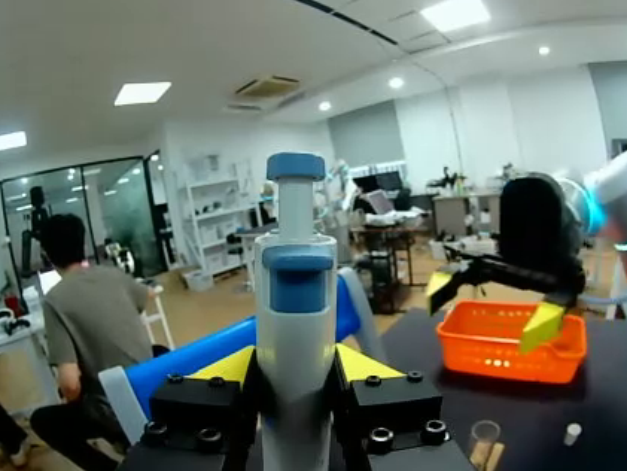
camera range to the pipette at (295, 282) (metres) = 0.1
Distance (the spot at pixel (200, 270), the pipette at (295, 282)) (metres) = 4.5
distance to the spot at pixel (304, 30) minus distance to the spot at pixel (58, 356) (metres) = 1.8
